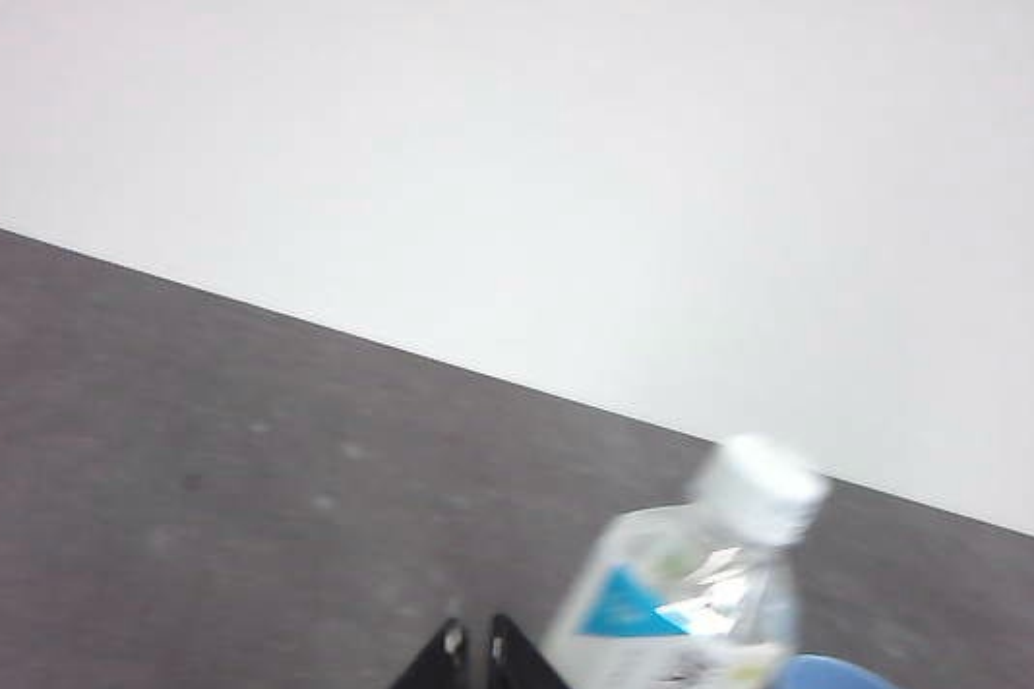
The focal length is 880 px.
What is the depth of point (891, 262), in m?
0.80
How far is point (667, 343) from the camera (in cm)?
81.9
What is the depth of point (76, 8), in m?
0.62
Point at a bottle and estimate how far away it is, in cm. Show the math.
Location: (672, 629)
Endpoints: (605, 529), (785, 659)
Span in pixels = sqrt((785 - 605)^2 + (659 - 529)^2) = 222 px
Physical span ≈ 6.3 cm
Distance from the camera = focal length * physical span / span in pixels = 880 * 6.3 / 222 = 25.0 cm
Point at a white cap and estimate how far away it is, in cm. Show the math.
Location: (756, 484)
Endpoints: (710, 457), (810, 523)
Span in pixels = sqrt((810 - 710)^2 + (523 - 457)^2) = 120 px
Physical span ≈ 3.3 cm
Distance from the camera = focal length * physical span / span in pixels = 880 * 3.3 / 120 = 24.2 cm
